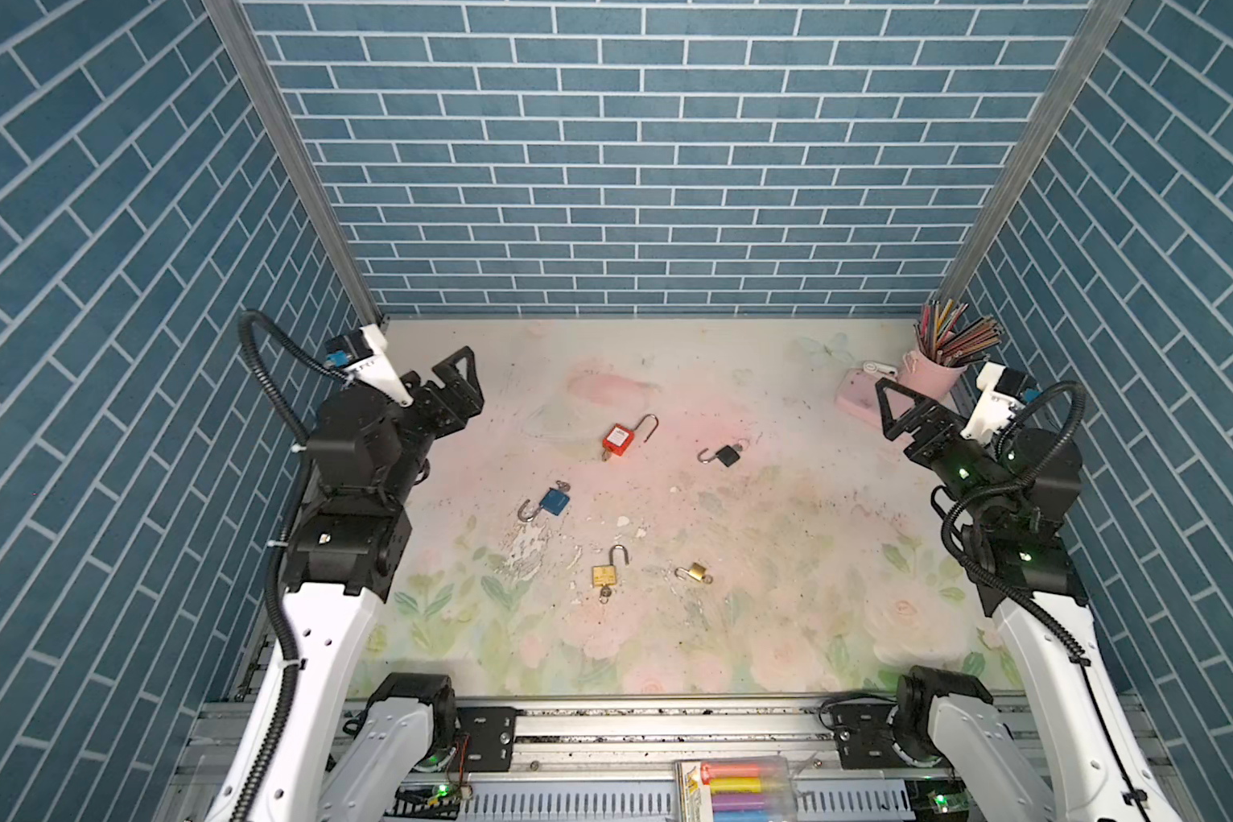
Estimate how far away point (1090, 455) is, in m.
0.863
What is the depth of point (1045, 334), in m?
0.948
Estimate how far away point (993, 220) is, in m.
1.073
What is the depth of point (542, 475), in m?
1.005
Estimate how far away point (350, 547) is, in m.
0.487
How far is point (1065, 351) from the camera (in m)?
0.910
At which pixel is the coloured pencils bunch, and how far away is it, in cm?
(944, 331), 106.0 cm
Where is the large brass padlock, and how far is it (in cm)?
(602, 575), 88.6 cm
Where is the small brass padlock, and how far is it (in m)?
(698, 572), 0.891 m
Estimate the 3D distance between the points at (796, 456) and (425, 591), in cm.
63.7
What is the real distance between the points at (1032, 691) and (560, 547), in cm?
62.0
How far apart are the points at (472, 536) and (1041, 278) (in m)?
1.008
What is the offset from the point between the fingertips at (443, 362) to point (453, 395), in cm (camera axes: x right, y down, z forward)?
3.6, 3.6, -7.7
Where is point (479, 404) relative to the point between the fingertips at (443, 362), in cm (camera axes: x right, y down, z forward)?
6.1, 4.6, -6.9
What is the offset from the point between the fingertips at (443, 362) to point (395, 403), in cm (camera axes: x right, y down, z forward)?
-1.9, 4.4, -9.2
